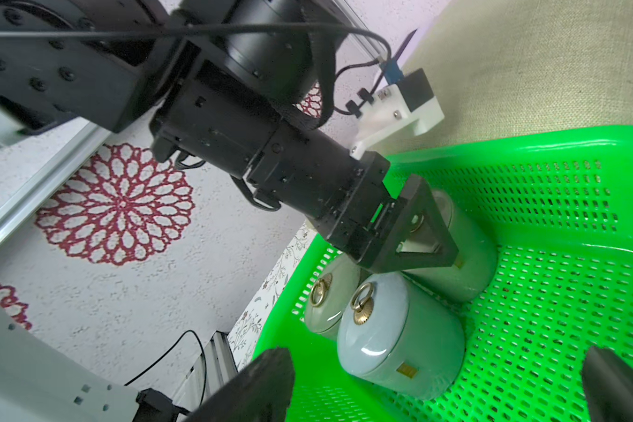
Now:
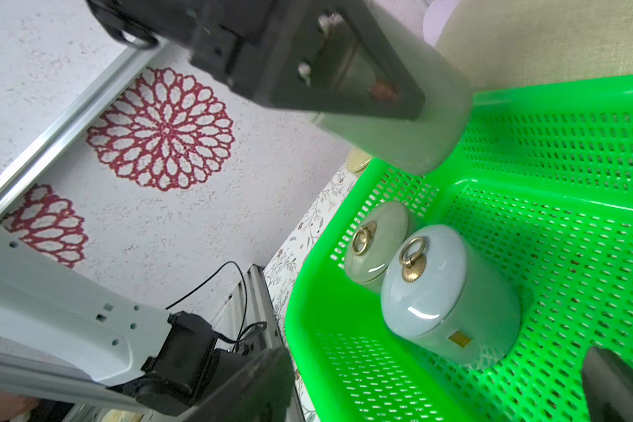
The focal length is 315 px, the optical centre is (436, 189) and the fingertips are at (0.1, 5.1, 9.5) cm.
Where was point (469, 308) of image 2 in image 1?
[415, 342]
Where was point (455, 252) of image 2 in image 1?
[398, 292]
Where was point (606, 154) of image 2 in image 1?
[517, 196]
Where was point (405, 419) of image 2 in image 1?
out of view
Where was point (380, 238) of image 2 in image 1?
[336, 288]
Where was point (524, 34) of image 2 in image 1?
[445, 103]
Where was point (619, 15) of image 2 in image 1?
[509, 89]
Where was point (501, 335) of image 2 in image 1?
[449, 364]
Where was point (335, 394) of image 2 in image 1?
out of view
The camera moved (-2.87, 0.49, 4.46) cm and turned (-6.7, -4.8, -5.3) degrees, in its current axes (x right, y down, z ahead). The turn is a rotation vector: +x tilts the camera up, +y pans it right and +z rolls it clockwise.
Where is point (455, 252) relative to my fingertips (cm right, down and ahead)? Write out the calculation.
Same point in image 1: (398, 292)
Lens distortion: small
Corrected for the turn = (398, 292) rotated by (6.7, 4.8, 5.3) degrees = (418, 249)
Shift in x = 418 - 455 = -37 px
Pixels from centre = 418 - 436 = -18 px
Depth = (focal length * move right - pixels from centre * move ahead) / shift = (315 * (-2.87) - (-18) * 4.46) / (-37) = (-904.05 - (-80.28)) / (-37) = -823.77 / (-37) = 22.3 cm
Right of the camera ≈ 1.3 cm
Down from the camera ≈ 4.1 cm
Offset = (right, down, depth) - fingertips = (1.3, 4.1, 22.3) - (0.1, 5.1, 9.5) = (1.2, -1.0, 12.8) cm
Between the fingers? no
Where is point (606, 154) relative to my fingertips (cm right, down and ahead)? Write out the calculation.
Same point in image 1: (517, 196)
Lens distortion: small
Corrected for the turn = (517, 196) rotated by (6.7, 4.8, 5.3) degrees = (547, 168)
Shift in x = 547 - 606 = -59 px
Pixels from centre = 547 - 436 = 111 px
Depth = (focal length * move right - pixels from centre * move ahead) / shift = (315 * (-2.87) - 111 * 4.46) / (-59) = (-904.05 - 495.06) / (-59) = -1399.11 / (-59) = 23.7 cm
Right of the camera ≈ 12.8 cm
Down from the camera ≈ -2.4 cm
Offset = (right, down, depth) - fingertips = (12.8, -2.4, 23.7) - (0.1, 5.1, 9.5) = (12.7, -7.5, 14.2) cm
Between the fingers? no
